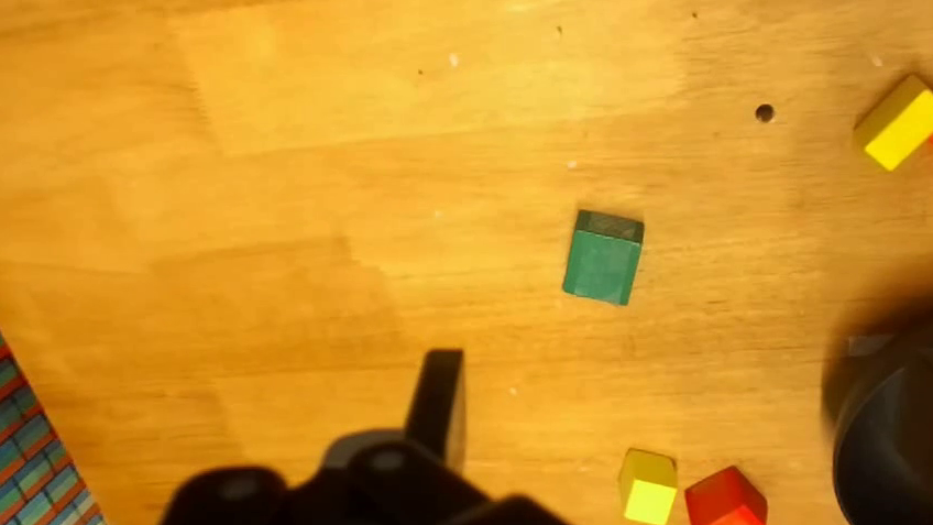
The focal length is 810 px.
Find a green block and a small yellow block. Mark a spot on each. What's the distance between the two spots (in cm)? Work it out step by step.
Green block: at (607, 240), depth ≈ 42.6 cm
Small yellow block: at (910, 113), depth ≈ 37.0 cm
Offset across the image ≈ 14.4 cm
Depth offset = 42.6 - 37.0 = 5.6 cm
Straight-line distance = √(offset across the image² + depth offset²) = √(14.4² + 5.6²) = 15.5 cm
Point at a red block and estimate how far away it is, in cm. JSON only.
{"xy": [724, 499], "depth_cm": 51.2}
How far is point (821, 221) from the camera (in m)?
0.432
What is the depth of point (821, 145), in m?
0.412
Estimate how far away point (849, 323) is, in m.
0.460
